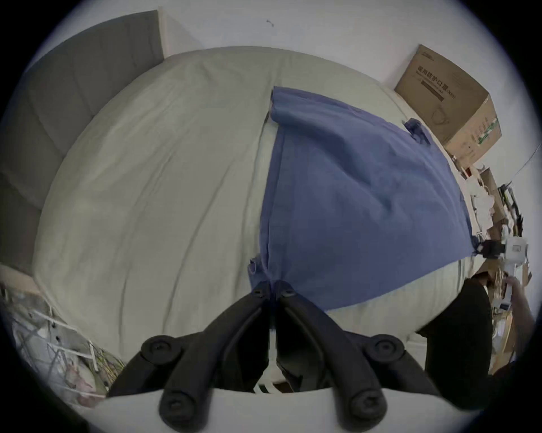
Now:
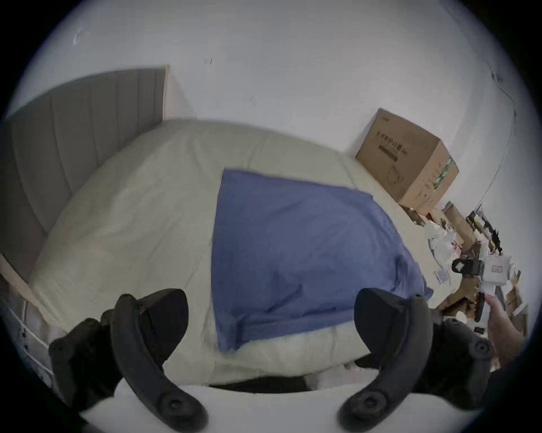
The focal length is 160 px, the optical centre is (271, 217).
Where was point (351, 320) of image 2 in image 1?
[424, 278]
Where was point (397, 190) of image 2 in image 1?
[443, 132]
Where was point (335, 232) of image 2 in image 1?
[399, 158]
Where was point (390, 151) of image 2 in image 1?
[435, 89]
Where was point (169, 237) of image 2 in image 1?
[170, 160]
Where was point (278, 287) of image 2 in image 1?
[347, 228]
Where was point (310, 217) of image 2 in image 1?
[368, 135]
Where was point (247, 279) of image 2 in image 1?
[300, 214]
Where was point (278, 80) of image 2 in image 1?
[299, 1]
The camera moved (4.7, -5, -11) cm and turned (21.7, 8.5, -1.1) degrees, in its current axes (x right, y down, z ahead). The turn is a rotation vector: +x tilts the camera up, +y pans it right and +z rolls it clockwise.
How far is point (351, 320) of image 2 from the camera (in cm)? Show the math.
Match in image 1: (424, 278)
Lens distortion: too large to triangulate
Depth by eye ~ 25.1 cm
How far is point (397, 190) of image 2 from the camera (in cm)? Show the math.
Match in image 1: (443, 132)
Lens distortion: too large to triangulate
Depth by eye ~ 79.6 cm
